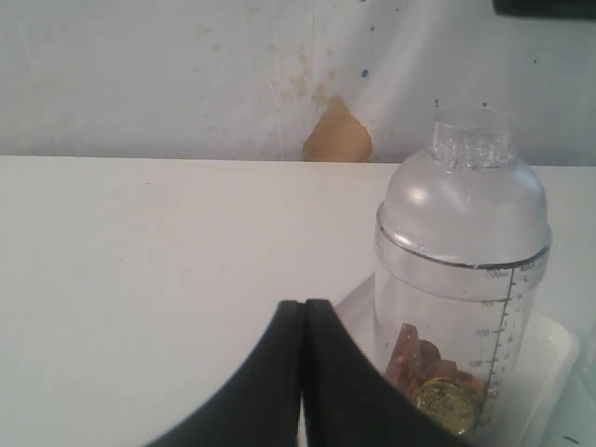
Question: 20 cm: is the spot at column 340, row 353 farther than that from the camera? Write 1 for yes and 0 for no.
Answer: 0

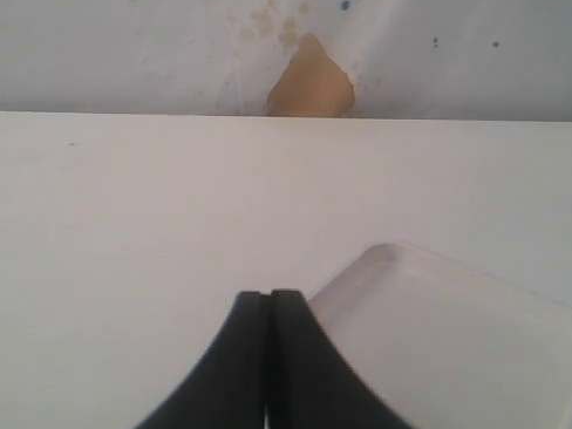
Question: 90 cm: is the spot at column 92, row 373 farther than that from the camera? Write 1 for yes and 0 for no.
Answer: 0

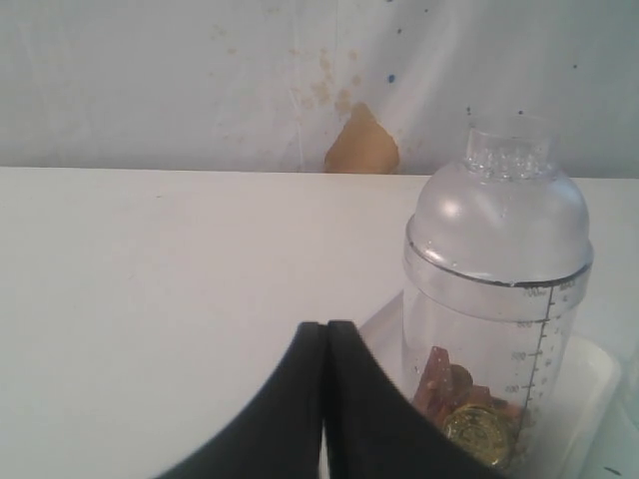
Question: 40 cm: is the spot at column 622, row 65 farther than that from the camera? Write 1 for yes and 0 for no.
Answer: 1

